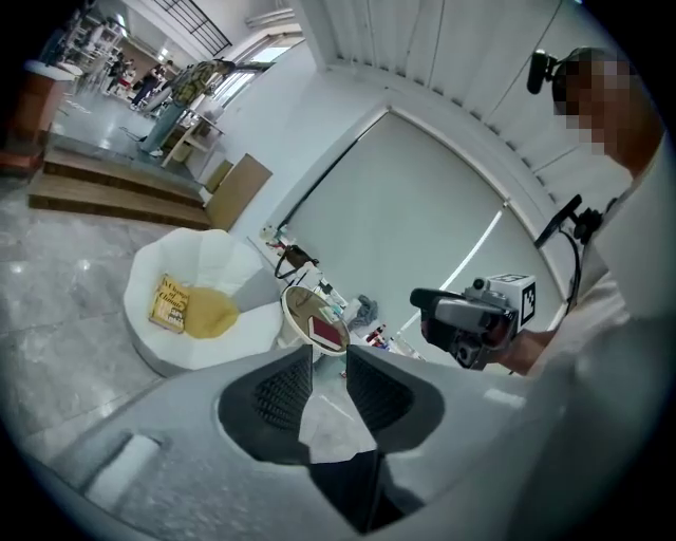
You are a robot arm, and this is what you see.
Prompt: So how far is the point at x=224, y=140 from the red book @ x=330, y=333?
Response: 2.99m

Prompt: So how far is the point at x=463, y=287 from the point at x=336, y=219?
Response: 1.49m

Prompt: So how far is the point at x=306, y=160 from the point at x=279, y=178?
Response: 0.35m

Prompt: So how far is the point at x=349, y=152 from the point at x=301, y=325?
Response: 1.87m

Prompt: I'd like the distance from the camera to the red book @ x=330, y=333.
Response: 0.96m

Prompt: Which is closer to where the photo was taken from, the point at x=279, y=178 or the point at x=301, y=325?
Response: the point at x=301, y=325

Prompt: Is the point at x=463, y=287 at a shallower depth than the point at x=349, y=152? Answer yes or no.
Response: yes

